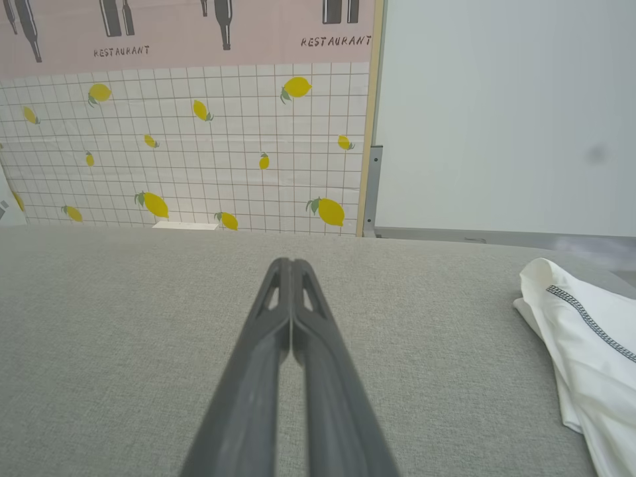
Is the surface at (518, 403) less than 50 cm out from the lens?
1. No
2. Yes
2
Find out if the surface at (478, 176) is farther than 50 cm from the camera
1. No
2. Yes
2
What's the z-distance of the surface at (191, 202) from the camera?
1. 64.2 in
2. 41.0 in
2
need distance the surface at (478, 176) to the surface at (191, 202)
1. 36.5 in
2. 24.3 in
1
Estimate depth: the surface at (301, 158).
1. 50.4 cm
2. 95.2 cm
2
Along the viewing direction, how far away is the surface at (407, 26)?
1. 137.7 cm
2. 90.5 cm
2
